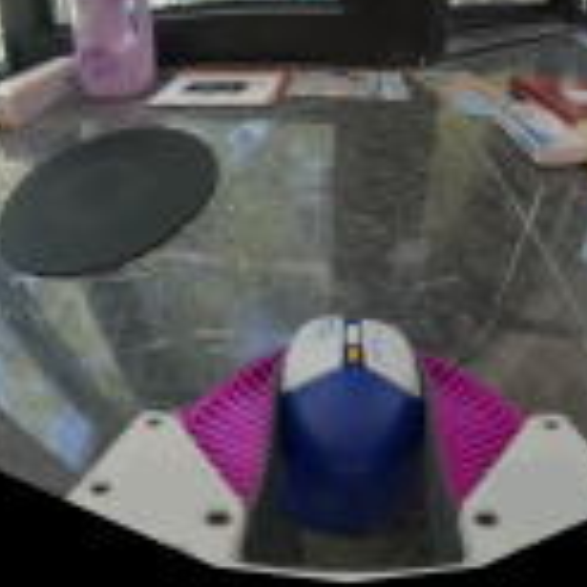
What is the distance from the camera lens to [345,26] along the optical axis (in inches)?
18.52

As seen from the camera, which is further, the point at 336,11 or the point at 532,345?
the point at 336,11

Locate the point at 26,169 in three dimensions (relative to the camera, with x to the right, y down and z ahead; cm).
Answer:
(-29.8, -11.4, 37.2)

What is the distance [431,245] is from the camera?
272 millimetres

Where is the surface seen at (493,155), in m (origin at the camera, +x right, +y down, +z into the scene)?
(0.190, -0.126, 0.348)

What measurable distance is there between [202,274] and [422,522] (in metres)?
0.192

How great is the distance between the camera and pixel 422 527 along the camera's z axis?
155mm

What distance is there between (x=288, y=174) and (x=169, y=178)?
0.338ft

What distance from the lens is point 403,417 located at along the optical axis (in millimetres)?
125

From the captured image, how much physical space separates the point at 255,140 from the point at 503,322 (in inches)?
10.91

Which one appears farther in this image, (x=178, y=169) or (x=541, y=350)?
(x=178, y=169)

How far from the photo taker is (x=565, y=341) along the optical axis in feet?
0.683

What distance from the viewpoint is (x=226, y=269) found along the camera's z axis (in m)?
0.266

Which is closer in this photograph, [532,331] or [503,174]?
[532,331]

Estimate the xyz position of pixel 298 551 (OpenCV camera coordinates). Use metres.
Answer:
(-0.002, 0.113, 0.154)

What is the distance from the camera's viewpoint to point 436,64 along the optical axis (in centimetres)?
52.2

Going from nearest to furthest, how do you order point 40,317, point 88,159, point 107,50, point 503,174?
point 40,317
point 503,174
point 88,159
point 107,50

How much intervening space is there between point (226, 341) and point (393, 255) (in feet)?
0.395

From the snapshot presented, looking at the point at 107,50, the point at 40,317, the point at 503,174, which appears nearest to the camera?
the point at 40,317

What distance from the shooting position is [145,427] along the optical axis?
0.107 metres

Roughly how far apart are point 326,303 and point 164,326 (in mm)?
96

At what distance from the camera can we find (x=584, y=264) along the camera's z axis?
9.71 inches

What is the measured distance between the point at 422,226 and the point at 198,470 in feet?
0.797
